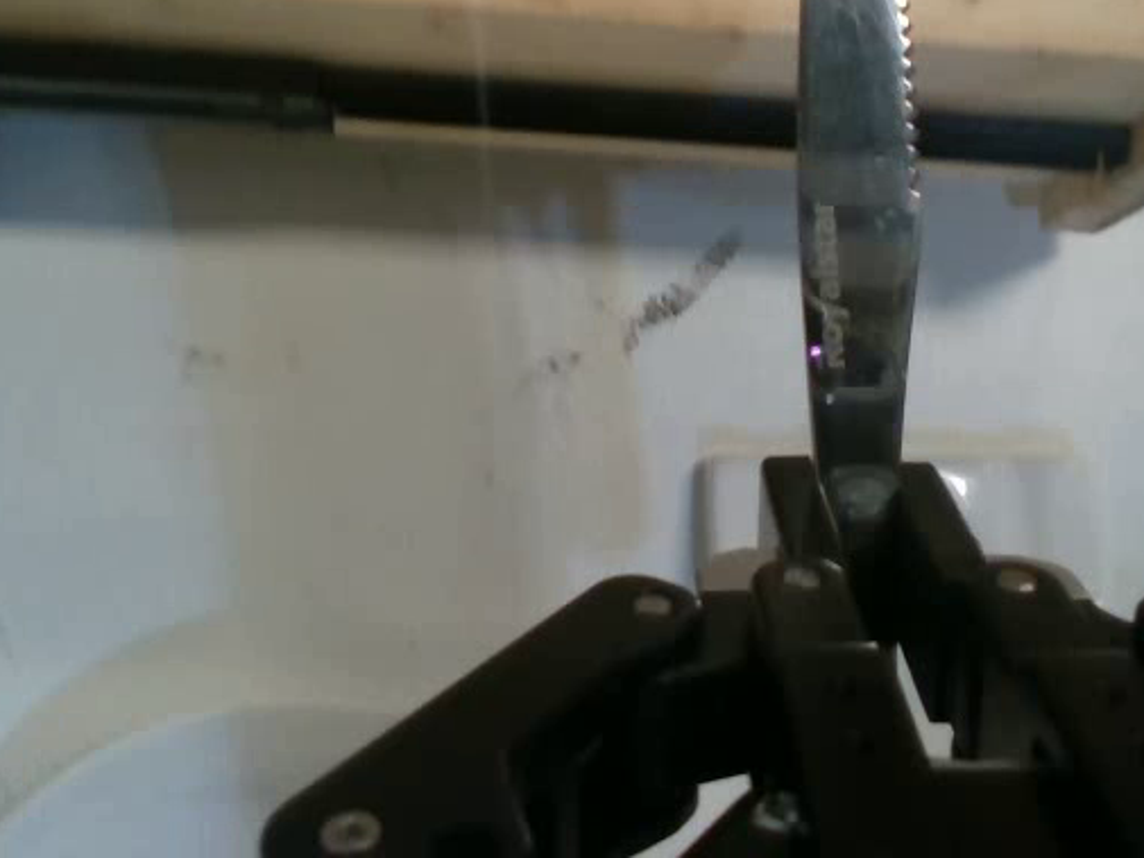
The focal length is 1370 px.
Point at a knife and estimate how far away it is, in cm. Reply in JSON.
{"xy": [857, 134], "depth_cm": 17.2}
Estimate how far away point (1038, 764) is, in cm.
11.4
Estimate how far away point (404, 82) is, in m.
0.312
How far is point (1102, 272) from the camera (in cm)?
39.3
